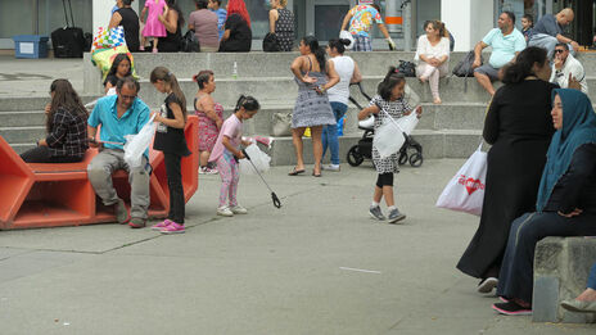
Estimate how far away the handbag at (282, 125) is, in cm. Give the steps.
Edges: (281, 112), (281, 136)
Real size ~ 34.6 cm
Size in the image = 136 - 112 = 24 px
Focal length ~ 1040 px
Depth = focal length * real size / size in the image = 1040 * 34.6 / 24 = 1499.3 cm
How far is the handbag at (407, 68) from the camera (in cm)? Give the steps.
Edges: (396, 67), (415, 67)
Real size ~ 31.3 cm
Size in the image = 415 - 396 = 19 px
Depth = focal length * real size / size in the image = 1040 * 31.3 / 19 = 1713.3 cm
